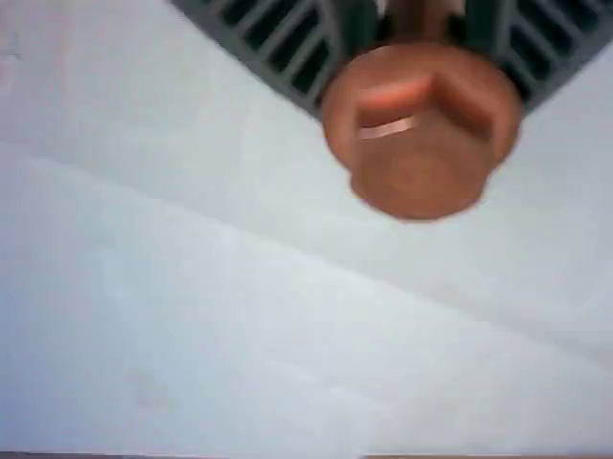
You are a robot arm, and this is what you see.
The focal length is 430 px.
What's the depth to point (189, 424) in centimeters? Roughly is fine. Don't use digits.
twenty-five centimetres
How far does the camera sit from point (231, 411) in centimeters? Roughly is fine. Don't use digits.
twenty-six centimetres
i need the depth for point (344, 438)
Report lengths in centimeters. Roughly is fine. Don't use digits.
twenty-seven centimetres
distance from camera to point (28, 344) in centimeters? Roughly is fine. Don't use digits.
twenty-five centimetres
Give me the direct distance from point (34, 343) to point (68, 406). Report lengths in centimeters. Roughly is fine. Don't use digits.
four centimetres
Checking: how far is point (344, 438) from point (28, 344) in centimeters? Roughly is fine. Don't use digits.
nineteen centimetres
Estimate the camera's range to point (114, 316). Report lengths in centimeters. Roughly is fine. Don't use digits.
twenty-six centimetres
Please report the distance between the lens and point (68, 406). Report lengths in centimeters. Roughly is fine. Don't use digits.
twenty-four centimetres
